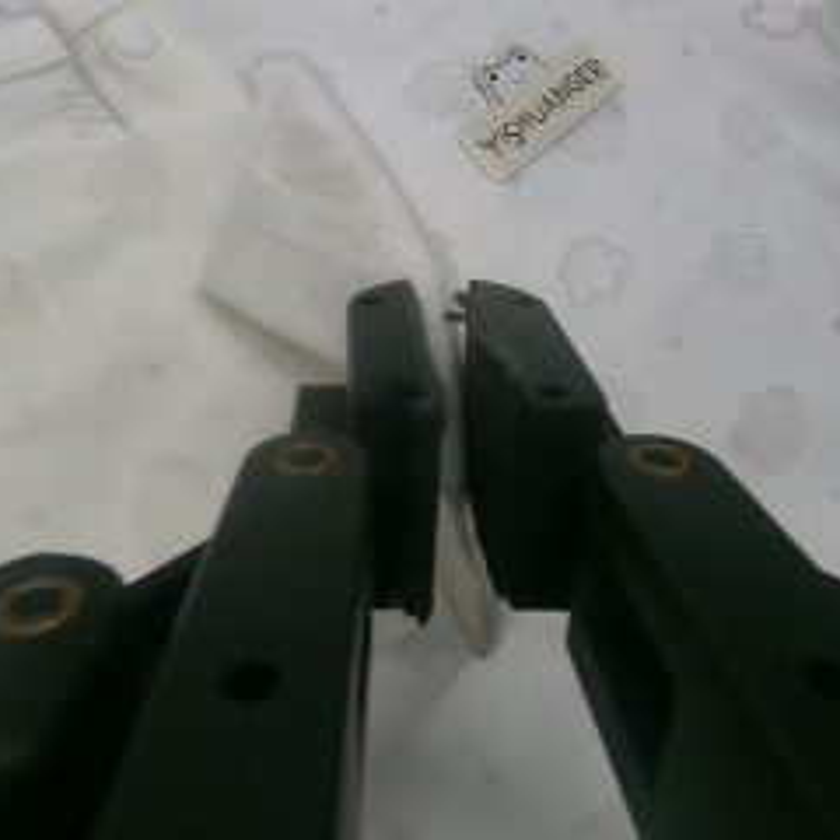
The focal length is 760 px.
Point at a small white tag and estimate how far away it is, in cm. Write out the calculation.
Position in the image: (509, 134)
Opposite edges: (525, 88), (559, 137)
Apparent span = √((559 - 525)² + (137 - 88)²) = 60 px
Actual span ≈ 1.2 cm
Depth = focal length × actual span / apparent span = 760 × 1.2 / 60 = 15.2 cm
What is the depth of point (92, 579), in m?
0.066
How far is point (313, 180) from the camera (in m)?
0.123
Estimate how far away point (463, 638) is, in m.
0.121
